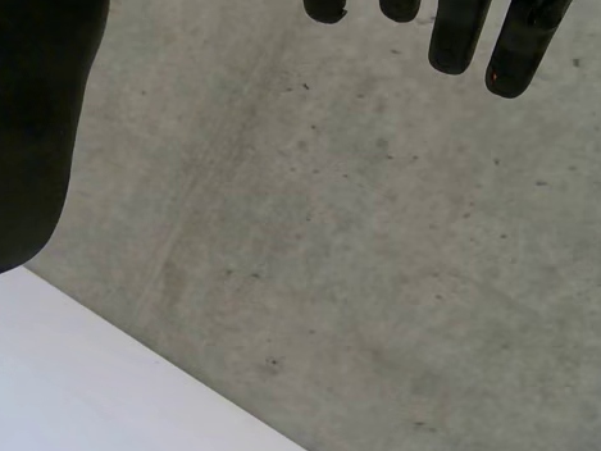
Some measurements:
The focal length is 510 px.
### Of the spot at x=452, y=149 and the spot at x=27, y=270, which one is farther from the camera?
The spot at x=27, y=270.

### What's the distance to the spot at x=158, y=150 from the camera position in centimetres? No need to be exact.
Roughly 72 cm.

### Between the spot at x=452, y=149 and the spot at x=113, y=331, what's the distance in centimetres? No need to be exact.
Roughly 53 cm.

### Depth of the spot at x=108, y=101 from the viewer in centimetres? No need to be exact.
Roughly 74 cm.

### Would the spot at x=113, y=331 be more than 200 cm from the camera in this shot? Return a boolean.
False

